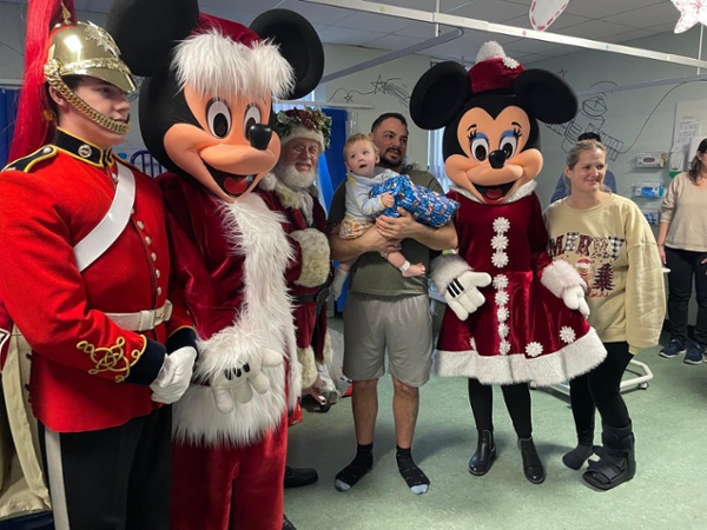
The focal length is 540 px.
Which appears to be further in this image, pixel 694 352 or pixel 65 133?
pixel 694 352

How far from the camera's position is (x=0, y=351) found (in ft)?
3.59

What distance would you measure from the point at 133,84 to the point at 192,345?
2.04ft

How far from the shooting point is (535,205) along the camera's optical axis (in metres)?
2.15

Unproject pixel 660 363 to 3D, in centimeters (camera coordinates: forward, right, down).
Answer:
(381, 217, 69)

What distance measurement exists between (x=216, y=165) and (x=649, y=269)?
1.68 meters

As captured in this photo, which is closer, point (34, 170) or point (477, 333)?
point (34, 170)

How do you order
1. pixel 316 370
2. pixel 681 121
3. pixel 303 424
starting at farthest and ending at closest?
1. pixel 681 121
2. pixel 303 424
3. pixel 316 370

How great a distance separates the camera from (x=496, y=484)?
2285mm

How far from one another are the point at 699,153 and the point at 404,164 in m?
2.81

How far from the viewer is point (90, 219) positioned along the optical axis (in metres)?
1.13

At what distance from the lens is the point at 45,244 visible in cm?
103

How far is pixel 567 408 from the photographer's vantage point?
303 cm

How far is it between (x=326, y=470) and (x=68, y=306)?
1.65 m

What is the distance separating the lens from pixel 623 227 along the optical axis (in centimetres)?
211

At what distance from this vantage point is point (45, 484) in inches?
46.7

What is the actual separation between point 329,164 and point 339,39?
1.39m

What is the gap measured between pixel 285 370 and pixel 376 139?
3.51 ft

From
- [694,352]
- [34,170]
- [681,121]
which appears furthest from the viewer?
[681,121]

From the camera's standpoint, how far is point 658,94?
4.75 meters

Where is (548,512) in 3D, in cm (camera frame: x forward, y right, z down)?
(209, 76, 96)

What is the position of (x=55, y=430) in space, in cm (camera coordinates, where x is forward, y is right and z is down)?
(113, -62, 35)

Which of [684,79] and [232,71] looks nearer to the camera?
[232,71]
